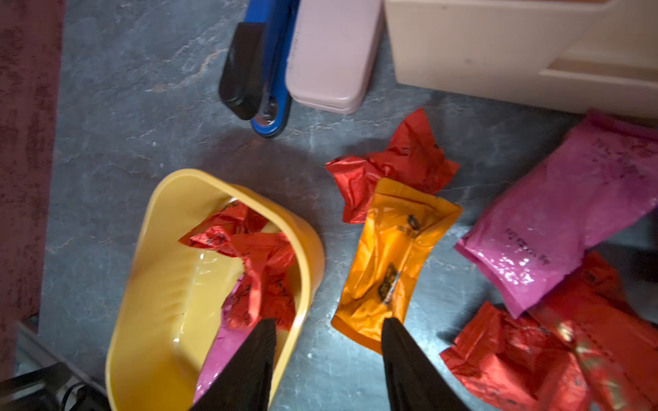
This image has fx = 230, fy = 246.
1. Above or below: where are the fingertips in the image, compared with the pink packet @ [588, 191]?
below
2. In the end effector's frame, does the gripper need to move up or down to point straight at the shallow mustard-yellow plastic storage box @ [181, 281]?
down
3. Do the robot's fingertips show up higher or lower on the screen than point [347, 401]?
higher
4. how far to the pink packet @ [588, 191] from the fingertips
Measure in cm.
15.9 cm
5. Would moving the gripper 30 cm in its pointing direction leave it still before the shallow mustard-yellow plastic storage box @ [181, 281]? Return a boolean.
false
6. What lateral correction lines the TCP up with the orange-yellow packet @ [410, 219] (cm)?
5.6 cm right
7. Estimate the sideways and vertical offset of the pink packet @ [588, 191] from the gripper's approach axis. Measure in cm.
14.5 cm right, then 3.6 cm up
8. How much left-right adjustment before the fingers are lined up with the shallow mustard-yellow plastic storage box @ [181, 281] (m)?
0.162 m left
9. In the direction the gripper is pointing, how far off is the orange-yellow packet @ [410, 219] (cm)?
7.2 cm
